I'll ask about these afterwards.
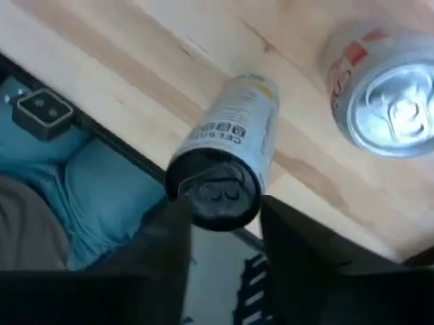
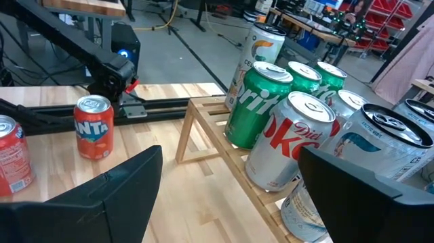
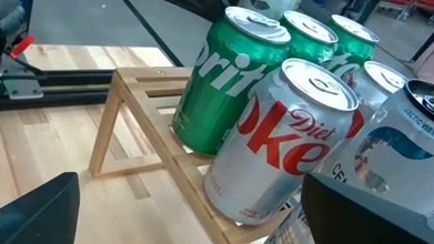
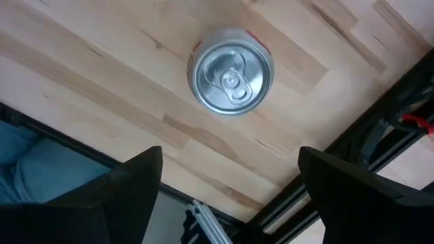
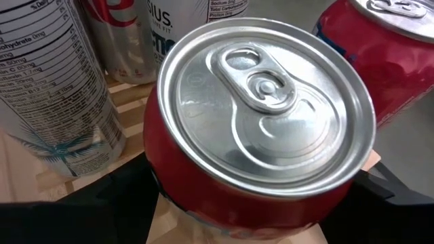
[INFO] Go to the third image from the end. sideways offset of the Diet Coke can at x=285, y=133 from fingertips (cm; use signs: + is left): -6.3
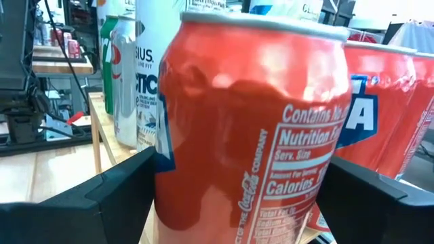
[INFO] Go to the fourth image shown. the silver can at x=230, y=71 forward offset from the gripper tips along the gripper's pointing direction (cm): 5.5
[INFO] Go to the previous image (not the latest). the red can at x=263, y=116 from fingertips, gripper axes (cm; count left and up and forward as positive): [-0.4, +3.4, -3.6]
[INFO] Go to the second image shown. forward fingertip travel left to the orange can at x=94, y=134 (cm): 26.6
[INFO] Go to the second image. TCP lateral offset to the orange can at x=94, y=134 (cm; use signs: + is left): +23.0
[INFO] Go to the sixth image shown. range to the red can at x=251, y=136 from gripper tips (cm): 5.4
